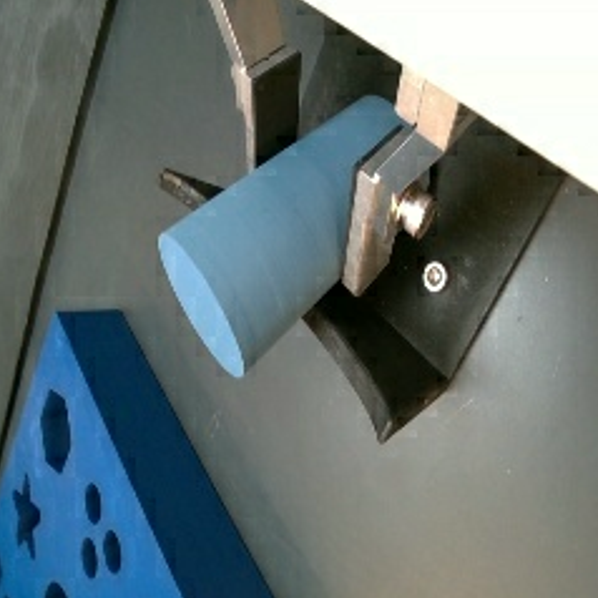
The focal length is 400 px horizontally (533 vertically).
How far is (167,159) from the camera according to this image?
0.276 m

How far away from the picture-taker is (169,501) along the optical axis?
222 millimetres

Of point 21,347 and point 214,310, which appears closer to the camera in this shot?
point 214,310

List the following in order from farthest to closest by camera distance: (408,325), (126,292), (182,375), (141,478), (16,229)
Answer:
(16,229) > (126,292) > (182,375) > (141,478) > (408,325)

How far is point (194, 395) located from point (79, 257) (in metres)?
0.165

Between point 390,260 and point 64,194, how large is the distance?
0.312 meters

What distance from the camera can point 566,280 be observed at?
0.150 meters

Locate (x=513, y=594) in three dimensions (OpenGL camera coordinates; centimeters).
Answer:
(8.6, -8.9, -15.8)

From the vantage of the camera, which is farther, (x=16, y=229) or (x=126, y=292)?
(x=16, y=229)

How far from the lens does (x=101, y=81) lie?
321 mm

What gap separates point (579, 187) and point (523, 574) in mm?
114

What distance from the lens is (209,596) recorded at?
20.0 centimetres

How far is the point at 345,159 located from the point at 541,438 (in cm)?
11.1

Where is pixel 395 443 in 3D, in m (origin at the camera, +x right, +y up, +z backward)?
(0.045, -0.051, -0.185)

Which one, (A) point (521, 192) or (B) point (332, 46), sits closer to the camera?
(A) point (521, 192)

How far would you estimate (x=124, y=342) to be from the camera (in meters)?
0.283

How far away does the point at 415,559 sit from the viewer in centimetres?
17.9

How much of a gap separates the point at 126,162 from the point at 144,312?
0.091m

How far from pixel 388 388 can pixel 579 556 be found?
0.094m

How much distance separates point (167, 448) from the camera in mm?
245

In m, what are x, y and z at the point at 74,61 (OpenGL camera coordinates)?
(-0.184, 0.146, -0.314)

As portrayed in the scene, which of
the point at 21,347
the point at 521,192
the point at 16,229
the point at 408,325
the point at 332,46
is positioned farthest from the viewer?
the point at 21,347

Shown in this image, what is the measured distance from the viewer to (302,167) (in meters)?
0.144
